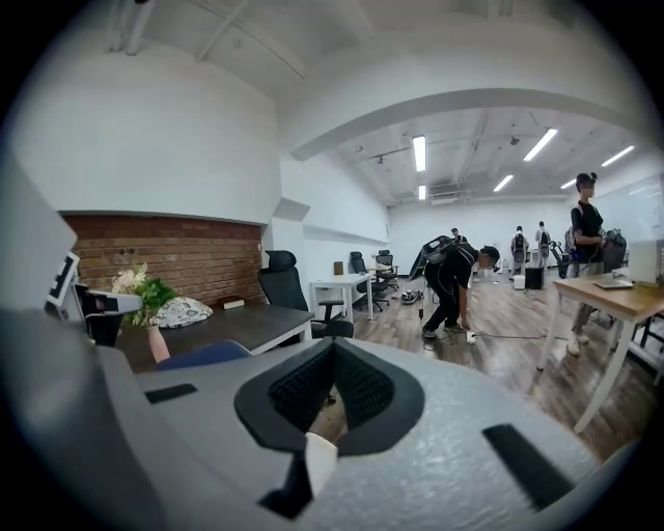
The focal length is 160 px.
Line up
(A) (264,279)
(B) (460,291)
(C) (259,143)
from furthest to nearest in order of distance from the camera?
(B) (460,291), (C) (259,143), (A) (264,279)

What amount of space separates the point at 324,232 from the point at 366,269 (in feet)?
4.872

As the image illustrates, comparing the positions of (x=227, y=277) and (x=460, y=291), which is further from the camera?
(x=460, y=291)

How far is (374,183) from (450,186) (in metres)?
2.705

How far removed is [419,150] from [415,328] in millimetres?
2948

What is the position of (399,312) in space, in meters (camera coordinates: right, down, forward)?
(1.165, 0.912, 2.575)

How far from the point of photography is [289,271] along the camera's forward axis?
1441mm

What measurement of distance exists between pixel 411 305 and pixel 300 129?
10.779ft

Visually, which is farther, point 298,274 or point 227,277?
point 298,274

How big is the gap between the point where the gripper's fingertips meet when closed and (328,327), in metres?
1.330

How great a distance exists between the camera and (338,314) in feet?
8.372

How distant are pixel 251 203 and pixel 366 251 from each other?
3.119 meters

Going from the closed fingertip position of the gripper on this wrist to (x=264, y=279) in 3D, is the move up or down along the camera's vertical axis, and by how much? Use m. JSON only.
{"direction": "down", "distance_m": 0.083}

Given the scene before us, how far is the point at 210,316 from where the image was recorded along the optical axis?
79.8 centimetres

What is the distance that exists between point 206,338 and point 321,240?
6.420ft

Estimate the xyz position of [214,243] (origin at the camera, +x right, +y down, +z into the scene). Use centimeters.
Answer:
(-97.4, -14.6, 109.3)

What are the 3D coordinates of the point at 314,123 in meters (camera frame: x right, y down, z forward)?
(-0.179, -1.292, 1.191)

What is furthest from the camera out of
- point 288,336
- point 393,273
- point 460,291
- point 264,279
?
point 393,273

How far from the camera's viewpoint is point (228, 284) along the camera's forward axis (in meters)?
1.187

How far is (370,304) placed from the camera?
243.4 cm

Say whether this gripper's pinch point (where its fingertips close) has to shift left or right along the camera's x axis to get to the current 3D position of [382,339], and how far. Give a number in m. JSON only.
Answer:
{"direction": "right", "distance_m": 0.612}

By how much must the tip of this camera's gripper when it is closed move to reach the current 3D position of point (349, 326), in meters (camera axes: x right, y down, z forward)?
(0.141, 0.520, 1.210)

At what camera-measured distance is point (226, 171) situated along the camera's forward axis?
1.033 metres

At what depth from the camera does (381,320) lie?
2343 mm

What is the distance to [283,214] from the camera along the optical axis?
146.6cm

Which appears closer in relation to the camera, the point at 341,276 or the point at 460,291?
the point at 460,291

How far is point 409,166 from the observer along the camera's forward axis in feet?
11.108
